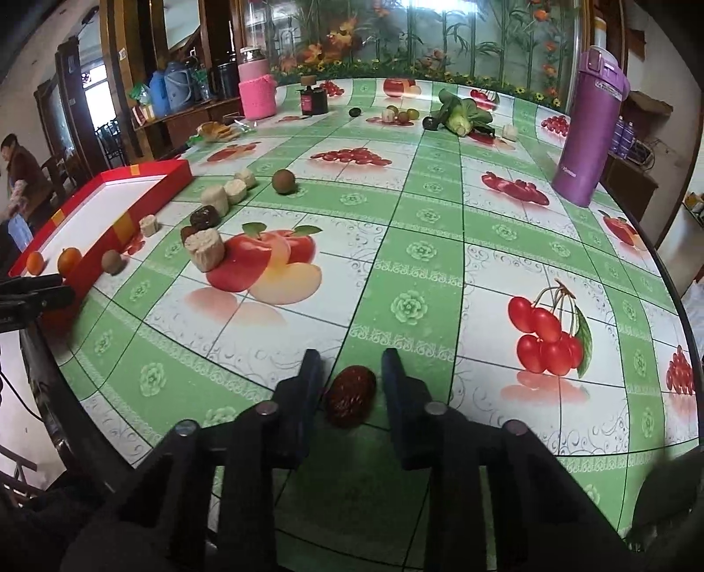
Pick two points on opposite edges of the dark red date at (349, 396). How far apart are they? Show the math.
Actual size ≈ 2.1 cm
Opposite edges: (327, 390), (373, 403)
Apparent size = √((373 - 327)² + (403 - 390)²) = 48 px
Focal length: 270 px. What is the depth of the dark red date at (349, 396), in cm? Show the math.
Depth = focal length × actual size / apparent size = 270 × 2.1 / 48 = 11.8 cm
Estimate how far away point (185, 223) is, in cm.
22.0
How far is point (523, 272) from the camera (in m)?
0.165
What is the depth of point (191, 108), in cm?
113.0
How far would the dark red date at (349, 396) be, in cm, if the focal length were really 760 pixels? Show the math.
Depth = focal length × actual size / apparent size = 760 × 2.1 / 48 = 33.2 cm
